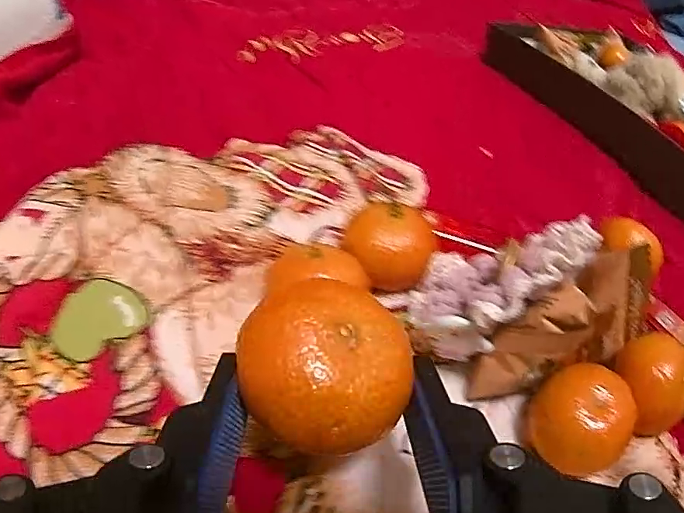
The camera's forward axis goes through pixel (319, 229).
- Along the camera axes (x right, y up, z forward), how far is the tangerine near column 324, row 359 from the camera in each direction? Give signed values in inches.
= 0.0, -1.0, 3.9
